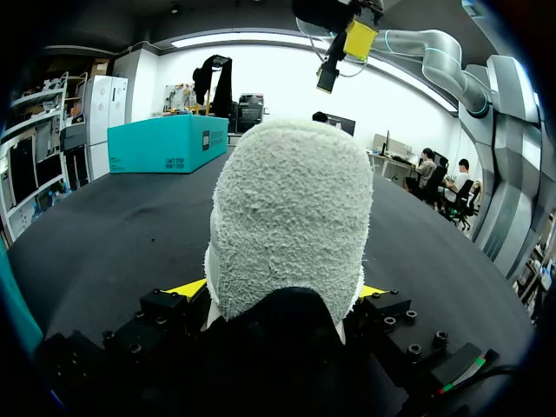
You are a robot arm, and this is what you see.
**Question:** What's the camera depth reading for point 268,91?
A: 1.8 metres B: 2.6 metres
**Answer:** B

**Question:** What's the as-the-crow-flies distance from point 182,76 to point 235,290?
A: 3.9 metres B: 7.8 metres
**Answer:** A

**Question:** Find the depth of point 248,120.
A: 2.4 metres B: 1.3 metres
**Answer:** A

